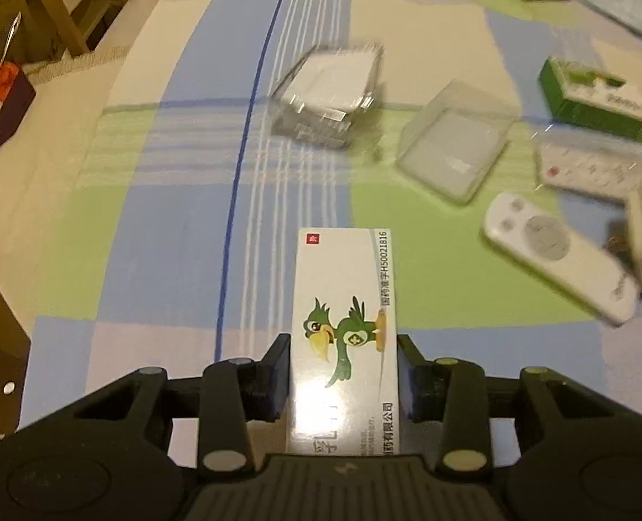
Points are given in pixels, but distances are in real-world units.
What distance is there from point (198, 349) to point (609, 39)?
1.804 feet

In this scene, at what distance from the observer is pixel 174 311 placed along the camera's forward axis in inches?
8.29

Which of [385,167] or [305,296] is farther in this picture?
[385,167]

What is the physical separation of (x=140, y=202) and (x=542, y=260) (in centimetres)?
24.7

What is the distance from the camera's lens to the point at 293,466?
6.1 centimetres

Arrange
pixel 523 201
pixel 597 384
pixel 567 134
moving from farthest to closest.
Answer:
pixel 567 134, pixel 523 201, pixel 597 384

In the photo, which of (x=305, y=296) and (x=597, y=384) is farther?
(x=597, y=384)

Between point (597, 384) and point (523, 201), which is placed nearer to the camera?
point (597, 384)

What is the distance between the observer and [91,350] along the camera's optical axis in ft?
0.650

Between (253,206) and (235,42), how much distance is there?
17.8 cm

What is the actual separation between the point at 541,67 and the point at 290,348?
35.3 centimetres

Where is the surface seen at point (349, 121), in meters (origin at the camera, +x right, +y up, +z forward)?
(0.017, 0.086, 0.243)

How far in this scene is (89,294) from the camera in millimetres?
213

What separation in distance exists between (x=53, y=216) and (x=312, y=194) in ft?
1.663

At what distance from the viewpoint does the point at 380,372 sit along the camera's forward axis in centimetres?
13.5

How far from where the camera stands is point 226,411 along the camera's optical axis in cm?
7.9

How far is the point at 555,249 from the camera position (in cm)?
21.4

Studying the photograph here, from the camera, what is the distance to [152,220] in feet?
0.776

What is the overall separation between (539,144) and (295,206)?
0.185 m

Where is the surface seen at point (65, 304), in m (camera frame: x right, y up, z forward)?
(-0.152, -0.028, 0.210)

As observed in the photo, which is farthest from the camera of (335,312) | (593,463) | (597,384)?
(597,384)

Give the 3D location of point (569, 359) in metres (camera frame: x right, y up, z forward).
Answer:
(0.139, -0.058, 0.197)

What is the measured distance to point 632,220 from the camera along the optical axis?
0.195 meters
